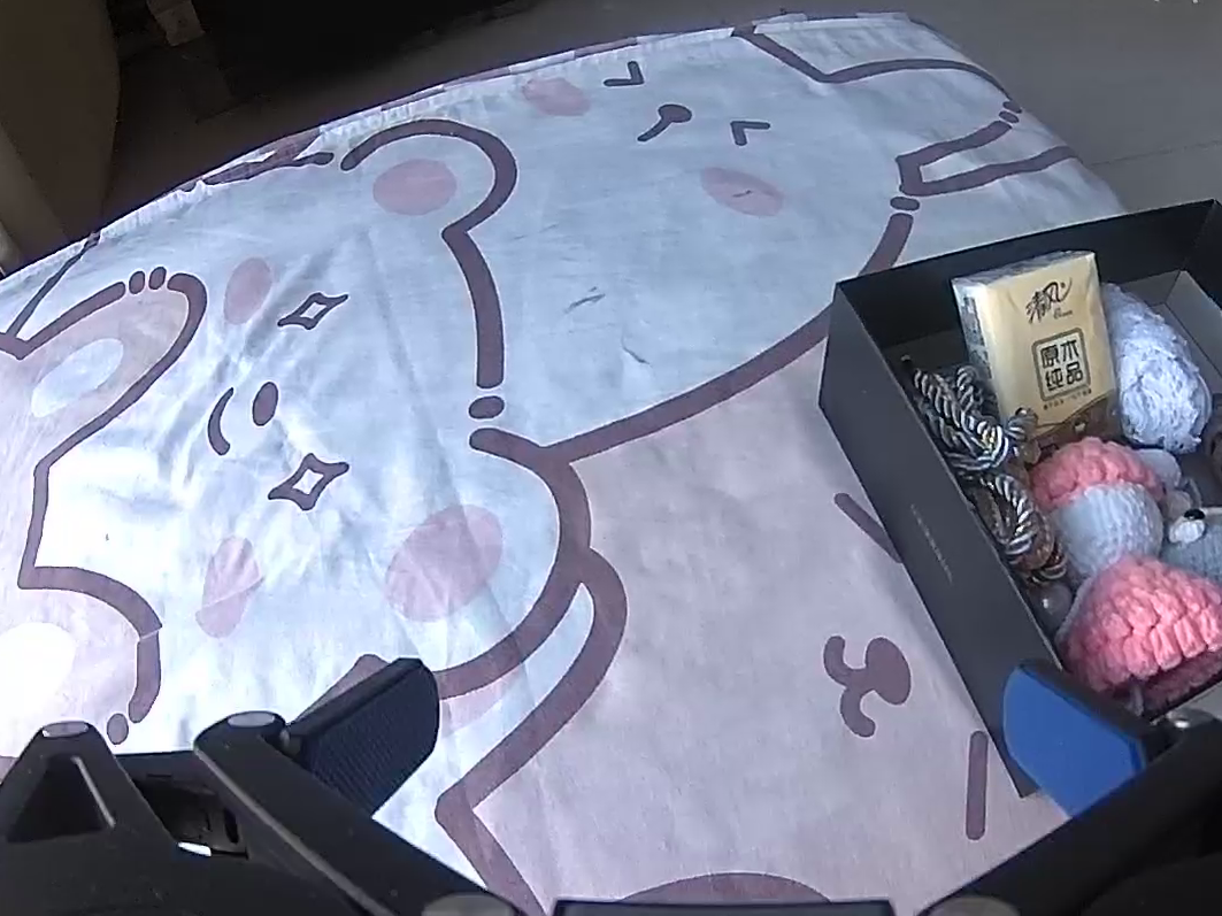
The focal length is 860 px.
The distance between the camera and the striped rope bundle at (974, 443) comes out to 264 mm.
